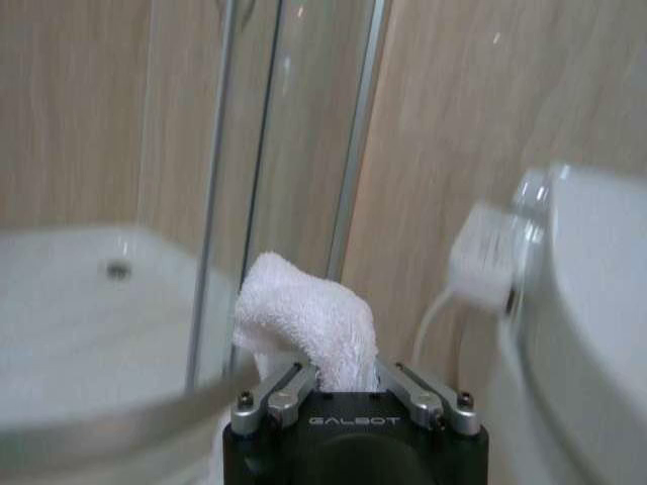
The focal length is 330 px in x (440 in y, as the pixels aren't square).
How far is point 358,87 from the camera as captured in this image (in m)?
0.79

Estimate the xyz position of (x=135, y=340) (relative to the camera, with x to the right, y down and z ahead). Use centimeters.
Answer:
(-47.2, 16.5, 79.9)

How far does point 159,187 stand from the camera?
1.08m

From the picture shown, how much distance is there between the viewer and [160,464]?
519mm

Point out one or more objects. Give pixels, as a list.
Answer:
- cloth (303, 319)

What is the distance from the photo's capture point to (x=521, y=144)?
677 mm

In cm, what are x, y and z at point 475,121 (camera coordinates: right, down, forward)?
(32.4, -21.1, 71.0)

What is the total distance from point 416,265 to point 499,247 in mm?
364

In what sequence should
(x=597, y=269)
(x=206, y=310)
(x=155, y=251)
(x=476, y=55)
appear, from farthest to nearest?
(x=155, y=251) → (x=476, y=55) → (x=206, y=310) → (x=597, y=269)

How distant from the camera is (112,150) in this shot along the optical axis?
1095mm

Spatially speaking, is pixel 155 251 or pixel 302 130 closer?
pixel 302 130

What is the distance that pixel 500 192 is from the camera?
695 millimetres

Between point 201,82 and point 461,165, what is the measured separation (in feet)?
2.55

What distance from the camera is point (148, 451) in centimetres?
50.1

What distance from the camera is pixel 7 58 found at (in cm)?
84.3

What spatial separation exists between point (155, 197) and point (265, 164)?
701 mm

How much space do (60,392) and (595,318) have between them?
2.701ft

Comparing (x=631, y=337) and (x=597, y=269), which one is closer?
(x=631, y=337)
